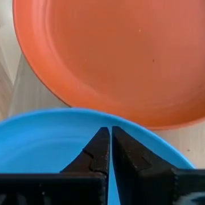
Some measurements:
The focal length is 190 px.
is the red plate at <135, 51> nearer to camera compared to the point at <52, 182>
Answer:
no
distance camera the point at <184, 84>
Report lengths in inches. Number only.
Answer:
5.7
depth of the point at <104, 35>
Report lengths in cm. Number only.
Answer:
15.3
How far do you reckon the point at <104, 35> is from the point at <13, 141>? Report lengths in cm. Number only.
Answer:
10.9
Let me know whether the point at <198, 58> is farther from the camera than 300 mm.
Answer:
no
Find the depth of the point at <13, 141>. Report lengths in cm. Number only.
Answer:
12.9
